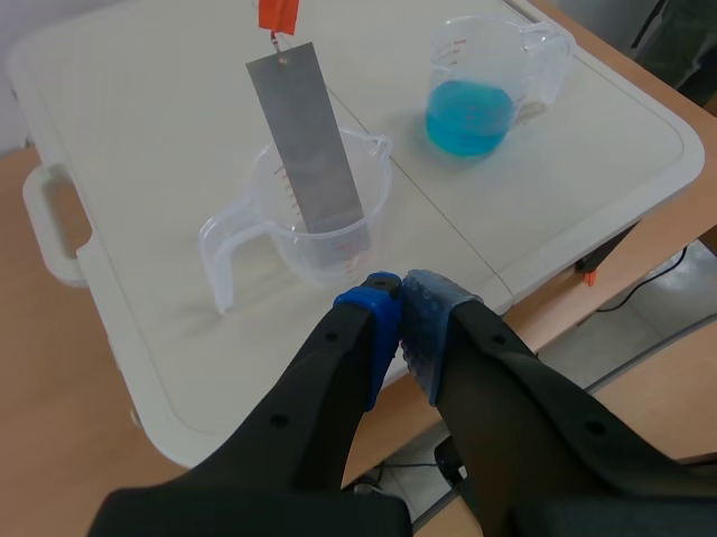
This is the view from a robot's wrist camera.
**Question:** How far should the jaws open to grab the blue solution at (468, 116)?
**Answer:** 0.07m

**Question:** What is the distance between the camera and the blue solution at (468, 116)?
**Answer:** 0.36m

